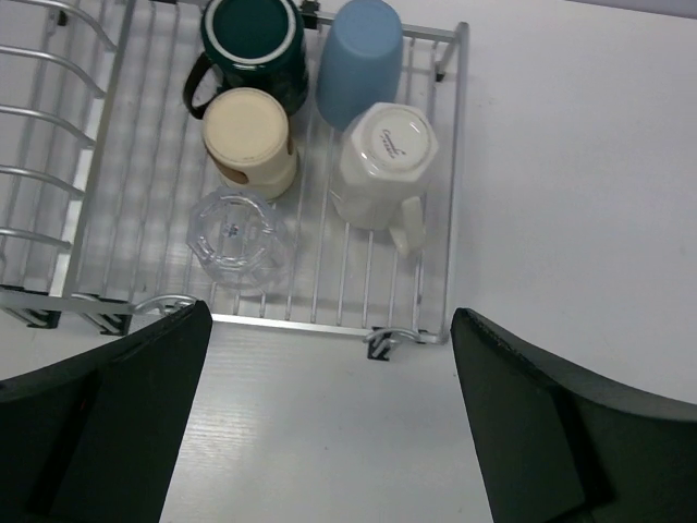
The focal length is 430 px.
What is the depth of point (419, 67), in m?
0.48
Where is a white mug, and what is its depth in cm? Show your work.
Pixel: (390, 146)
Edges: (337, 171), (427, 183)
Size in the image = √((427 - 337)² + (183 - 171)²) = 91 px
Physical size ≈ 6.8 cm
Distance = focal length · physical size / size in the image = 430 · 6.8 / 91 = 32.1 cm
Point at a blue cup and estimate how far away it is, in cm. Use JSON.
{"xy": [362, 57], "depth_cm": 31.7}
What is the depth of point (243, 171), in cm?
32.6
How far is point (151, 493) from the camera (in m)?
0.11
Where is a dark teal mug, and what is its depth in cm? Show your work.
Pixel: (253, 37)
Edges: (197, 59), (305, 59)
Size in the image = 305 - 197 = 108 px
Physical size ≈ 8.6 cm
Distance = focal length · physical size / size in the image = 430 · 8.6 / 108 = 34.2 cm
